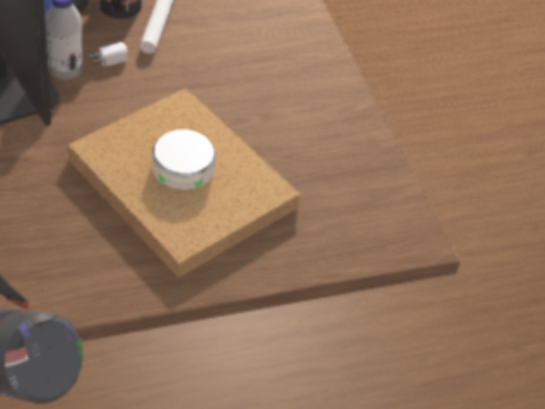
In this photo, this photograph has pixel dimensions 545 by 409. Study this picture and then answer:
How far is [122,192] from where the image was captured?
1.402 metres

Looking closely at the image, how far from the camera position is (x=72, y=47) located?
60.54 inches

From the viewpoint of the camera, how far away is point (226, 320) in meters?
2.348

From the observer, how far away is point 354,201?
148.0 cm

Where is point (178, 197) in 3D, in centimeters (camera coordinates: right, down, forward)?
(-12.5, -0.9, 140.7)

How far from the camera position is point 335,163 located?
1.525 m

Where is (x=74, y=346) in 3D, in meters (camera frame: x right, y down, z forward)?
(-0.191, 0.136, 1.014)

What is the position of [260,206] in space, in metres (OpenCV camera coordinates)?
(-0.017, 0.002, 1.414)

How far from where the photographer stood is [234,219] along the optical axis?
4.569 ft

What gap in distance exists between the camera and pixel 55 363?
0.999 meters

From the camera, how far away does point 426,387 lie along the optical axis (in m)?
2.294

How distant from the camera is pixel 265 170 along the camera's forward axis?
4.784 ft
